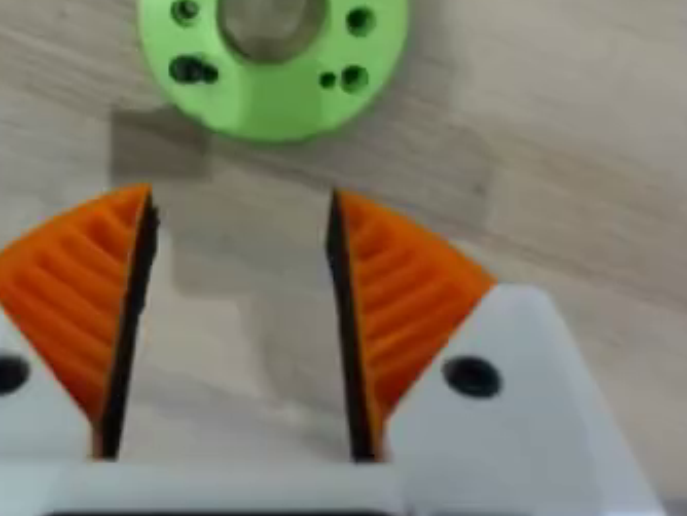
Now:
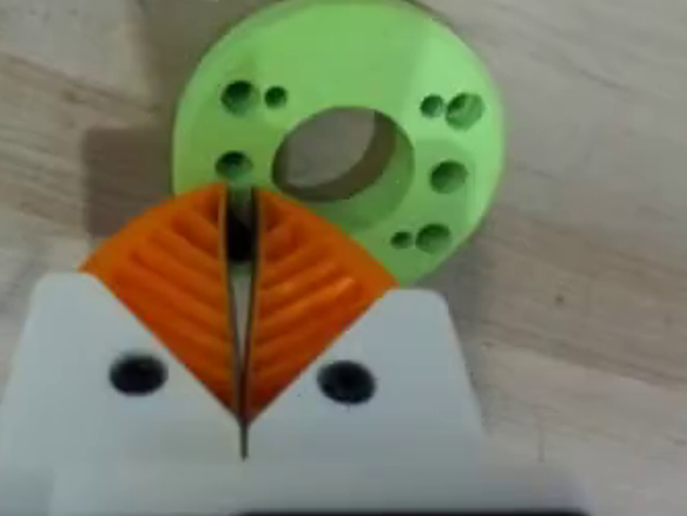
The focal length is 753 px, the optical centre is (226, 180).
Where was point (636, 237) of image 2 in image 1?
[539, 126]
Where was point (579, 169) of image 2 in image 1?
[480, 61]
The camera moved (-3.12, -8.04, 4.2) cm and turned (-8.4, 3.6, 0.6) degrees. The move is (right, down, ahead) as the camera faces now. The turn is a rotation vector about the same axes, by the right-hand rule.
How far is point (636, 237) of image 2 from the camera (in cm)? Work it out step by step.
Match in image 1: (539, 126)
Lens distortion: small
Without the rotation = (539, 126) rotated by (8.4, -3.6, -0.6) degrees = (490, 13)
Disparity in y = 13 − 237 = -224 px
Pixels from centre = 13 − 180 = -167 px
Depth = (focal length × move down − pixels from centre × move ahead) ÷ disparity = (753 × (-8.04) − (-167) × 4.2) ÷ (-224) = (-6054.12 − (-701.4)) ÷ (-224) = -5352.72 ÷ (-224) = 23.9 cm
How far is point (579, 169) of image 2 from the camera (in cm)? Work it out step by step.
Match in image 1: (480, 61)
Lens distortion: small
Without the rotation = (480, 61) rotated by (8.4, -3.6, -0.6) degrees = (434, -55)
Disparity in y = -55 − 169 = -224 px
Pixels from centre = -55 − 180 = -235 px
Depth = (focal length × move down − pixels from centre × move ahead) ÷ disparity = (753 × (-8.04) − (-235) × 4.2) ÷ (-224) = (-6054.12 − (-987)) ÷ (-224) = -5067.12 ÷ (-224) = 22.6 cm
